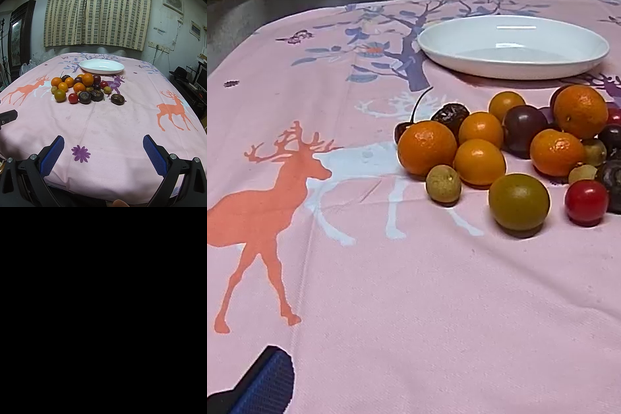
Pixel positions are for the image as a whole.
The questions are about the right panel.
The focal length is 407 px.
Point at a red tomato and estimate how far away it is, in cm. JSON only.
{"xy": [586, 201], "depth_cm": 25.5}
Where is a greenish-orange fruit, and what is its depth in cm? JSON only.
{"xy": [518, 204], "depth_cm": 25.1}
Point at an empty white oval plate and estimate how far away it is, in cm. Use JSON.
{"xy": [514, 46], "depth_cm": 53.8}
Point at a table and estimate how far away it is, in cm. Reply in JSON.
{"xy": [398, 332], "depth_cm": 20.9}
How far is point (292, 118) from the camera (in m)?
0.397
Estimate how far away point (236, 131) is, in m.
0.384
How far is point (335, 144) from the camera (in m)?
0.356
